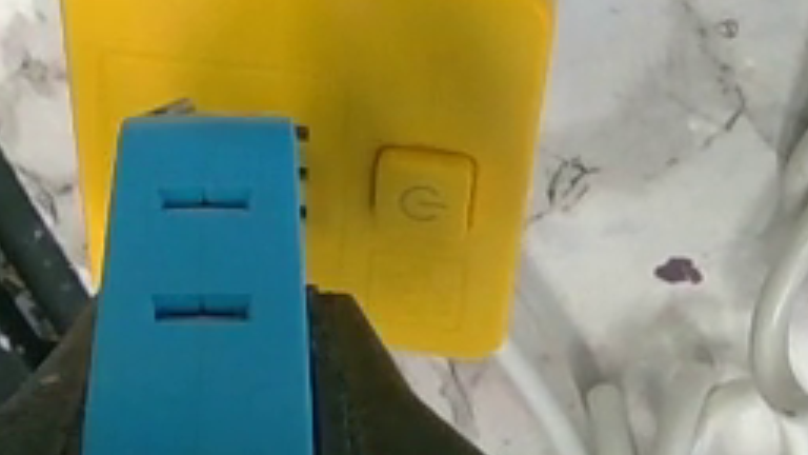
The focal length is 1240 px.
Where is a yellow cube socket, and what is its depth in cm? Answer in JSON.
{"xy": [389, 30], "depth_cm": 14.3}
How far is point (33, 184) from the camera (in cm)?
29.2
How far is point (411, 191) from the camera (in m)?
0.153
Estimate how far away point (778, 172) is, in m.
0.250
